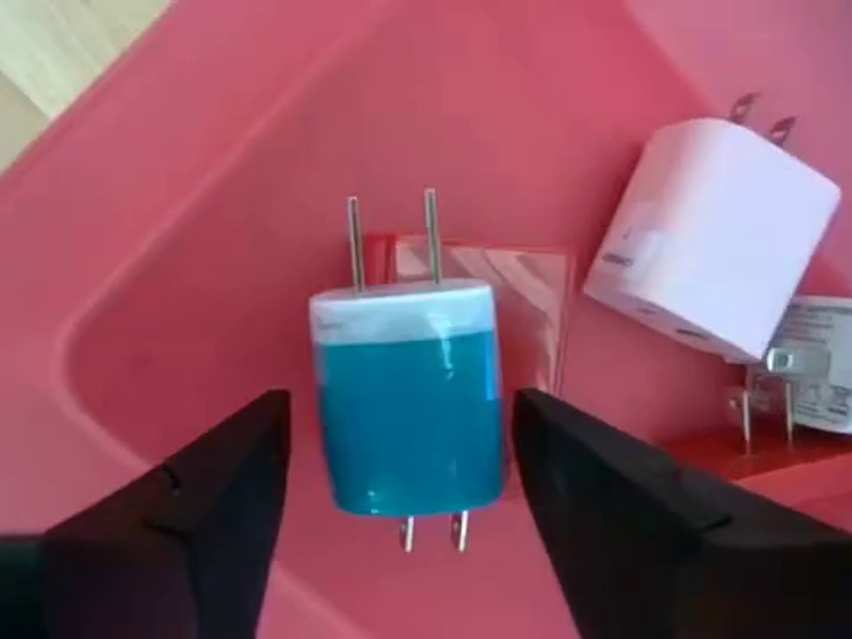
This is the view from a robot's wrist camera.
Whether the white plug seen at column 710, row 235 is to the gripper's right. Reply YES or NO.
YES
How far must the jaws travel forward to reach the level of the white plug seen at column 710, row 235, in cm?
approx. 2.9 centimeters
